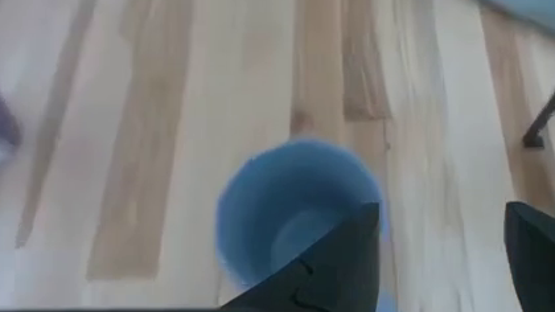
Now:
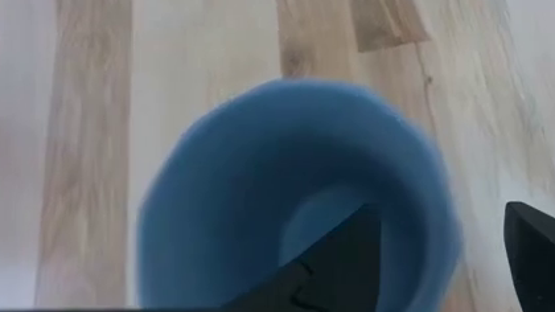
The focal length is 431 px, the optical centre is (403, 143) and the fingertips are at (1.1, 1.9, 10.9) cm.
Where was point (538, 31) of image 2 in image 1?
[465, 123]
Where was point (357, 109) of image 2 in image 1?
[343, 161]
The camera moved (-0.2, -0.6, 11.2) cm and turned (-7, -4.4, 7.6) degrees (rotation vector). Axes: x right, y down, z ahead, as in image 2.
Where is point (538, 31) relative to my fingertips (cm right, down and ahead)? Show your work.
Match in image 1: (465, 123)
Lens distortion: small
Corrected for the turn = (465, 123) rotated by (7, 4.4, -7.6) degrees = (493, 59)
Shift in x = 493 − 538 = -45 px
Pixels from centre = 493 − 403 = 90 px
Depth = (focal length × move right − pixels from centre × move ahead) / shift = (431 × (-0.2) − 90 × 11.2) / (-45) = (-86.2 − 1008) / (-45) = -1094.2 / (-45) = 24.3 cm
Right of the camera = (x − centre x) × depth / focal length = (538 − 403) × 24.3 / 431 = 7.6 cm
Down from the camera = (y − centre y) × depth / focal length = (31 − 143) × 24.3 / 431 = -6.3 cm
From the fingertips = (right, down, depth) − fingertips = (7.6, -6.3, 24.3) − (1.1, 1.9, 10.9) = (6.5, -8.2, 13.4) cm
If I closed now, would that point be between the fingertips? no
